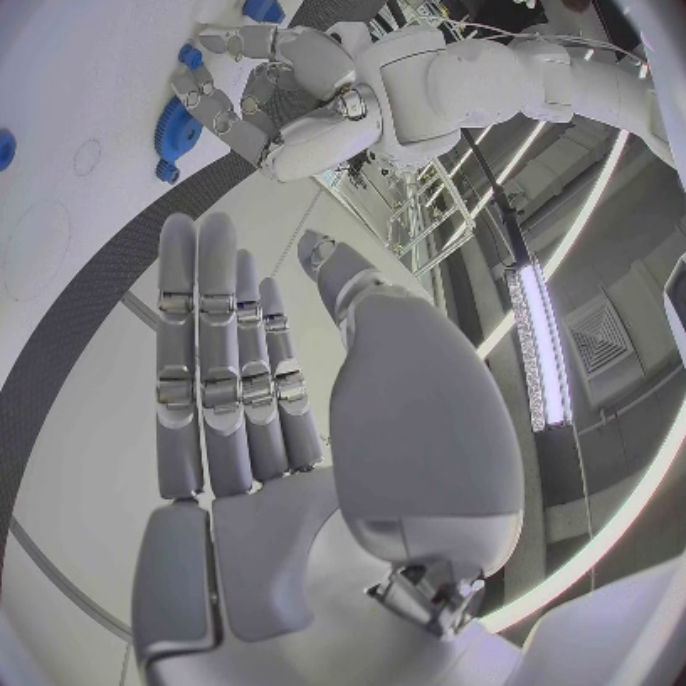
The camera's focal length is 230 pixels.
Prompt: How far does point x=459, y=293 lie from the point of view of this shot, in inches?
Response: 86.8

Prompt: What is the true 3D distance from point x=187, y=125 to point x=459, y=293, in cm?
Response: 249.5

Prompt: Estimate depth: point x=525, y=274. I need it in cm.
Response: 50.8

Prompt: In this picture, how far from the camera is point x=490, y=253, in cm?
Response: 207.2

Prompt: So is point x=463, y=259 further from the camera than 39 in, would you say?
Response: Yes.

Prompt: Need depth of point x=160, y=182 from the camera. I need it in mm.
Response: 179

